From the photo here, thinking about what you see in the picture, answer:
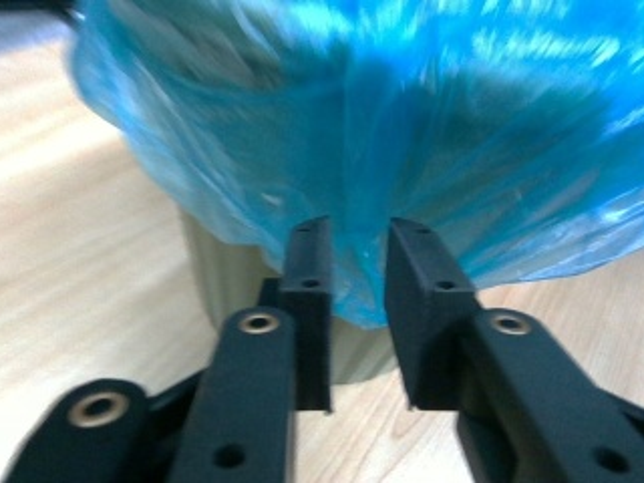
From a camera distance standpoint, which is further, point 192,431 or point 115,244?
point 115,244

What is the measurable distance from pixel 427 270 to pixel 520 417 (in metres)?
0.03

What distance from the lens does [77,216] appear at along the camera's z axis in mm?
296

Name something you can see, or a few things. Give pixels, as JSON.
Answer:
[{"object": "blue bag", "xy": [355, 288]}, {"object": "bin", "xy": [228, 276]}]

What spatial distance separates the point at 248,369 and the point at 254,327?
0.44 inches

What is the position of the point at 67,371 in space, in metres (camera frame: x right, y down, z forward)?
(-0.134, 0.068, 0.227)

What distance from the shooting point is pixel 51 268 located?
265 millimetres

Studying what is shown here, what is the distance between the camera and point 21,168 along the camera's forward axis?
1.034ft

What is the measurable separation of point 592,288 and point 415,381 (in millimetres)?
313

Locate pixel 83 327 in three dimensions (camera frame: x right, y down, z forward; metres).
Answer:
(-0.135, 0.048, 0.245)

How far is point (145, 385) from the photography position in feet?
0.75

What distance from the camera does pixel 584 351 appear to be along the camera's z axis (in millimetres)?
292

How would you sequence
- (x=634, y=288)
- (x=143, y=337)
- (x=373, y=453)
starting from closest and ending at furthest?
(x=373, y=453) < (x=143, y=337) < (x=634, y=288)

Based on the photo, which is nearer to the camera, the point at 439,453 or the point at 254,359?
the point at 254,359

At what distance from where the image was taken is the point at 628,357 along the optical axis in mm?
295

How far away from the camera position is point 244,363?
63 mm

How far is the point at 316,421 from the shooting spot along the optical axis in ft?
0.76

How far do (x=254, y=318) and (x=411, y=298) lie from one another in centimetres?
3.0
